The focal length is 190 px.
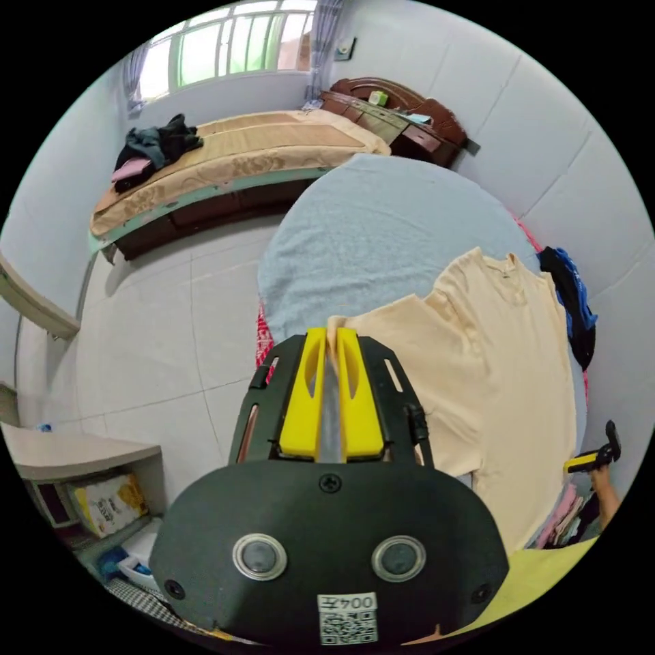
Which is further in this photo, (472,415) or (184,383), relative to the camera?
(184,383)

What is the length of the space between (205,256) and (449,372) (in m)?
1.719

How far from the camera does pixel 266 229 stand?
1.441m

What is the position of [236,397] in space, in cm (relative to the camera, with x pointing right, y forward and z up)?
(-57.9, 105.1, -37.9)

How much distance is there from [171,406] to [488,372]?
1.525 m

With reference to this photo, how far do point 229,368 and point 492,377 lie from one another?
4.085 ft

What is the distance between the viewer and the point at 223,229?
138.6 centimetres

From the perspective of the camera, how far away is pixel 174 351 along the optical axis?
3.436 ft

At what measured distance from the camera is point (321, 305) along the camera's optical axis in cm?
25.2

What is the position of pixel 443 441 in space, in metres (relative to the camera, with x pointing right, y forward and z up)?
(0.155, 0.216, -0.148)

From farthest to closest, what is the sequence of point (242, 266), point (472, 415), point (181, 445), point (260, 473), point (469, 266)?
point (242, 266)
point (181, 445)
point (469, 266)
point (472, 415)
point (260, 473)

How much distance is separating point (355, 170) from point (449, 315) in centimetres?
43.9

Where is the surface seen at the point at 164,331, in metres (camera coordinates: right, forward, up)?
(-1.191, 1.068, 0.020)

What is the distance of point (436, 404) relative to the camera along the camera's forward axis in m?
0.229

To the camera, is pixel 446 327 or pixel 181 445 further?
pixel 181 445

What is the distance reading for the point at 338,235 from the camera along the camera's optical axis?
29.8 centimetres

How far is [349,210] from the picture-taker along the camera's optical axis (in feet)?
1.078

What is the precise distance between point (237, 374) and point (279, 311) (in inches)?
40.72

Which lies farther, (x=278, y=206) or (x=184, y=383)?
(x=278, y=206)

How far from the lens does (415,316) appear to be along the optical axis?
0.842 feet

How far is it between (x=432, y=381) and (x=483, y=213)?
0.695 meters

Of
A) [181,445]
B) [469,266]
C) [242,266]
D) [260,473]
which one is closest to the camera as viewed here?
[260,473]

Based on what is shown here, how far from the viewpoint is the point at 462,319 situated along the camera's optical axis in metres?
0.274
